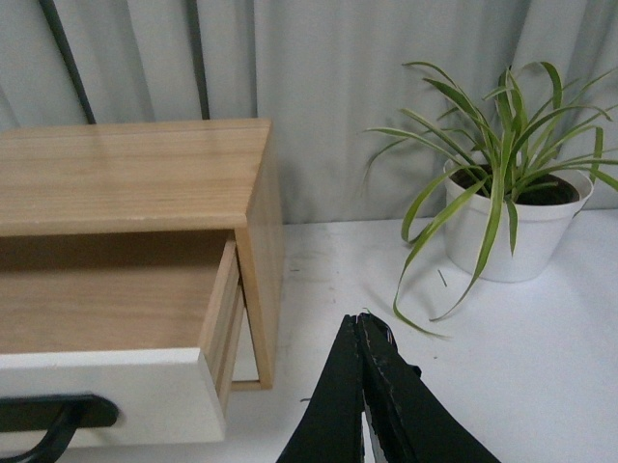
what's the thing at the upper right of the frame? potted plant with long green leaves
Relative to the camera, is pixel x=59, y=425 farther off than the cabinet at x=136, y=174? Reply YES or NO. NO
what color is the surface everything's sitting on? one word White
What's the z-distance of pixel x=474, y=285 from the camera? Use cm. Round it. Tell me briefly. 51 cm from the camera.
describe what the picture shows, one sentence A small wooden cabinet with its empty drawer pulled open stands on a white surface near a potted plant, with a pale curtain behind and a dark gripper at the bottom edge.
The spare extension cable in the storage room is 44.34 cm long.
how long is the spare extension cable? The spare extension cable is 44.34 cm long.
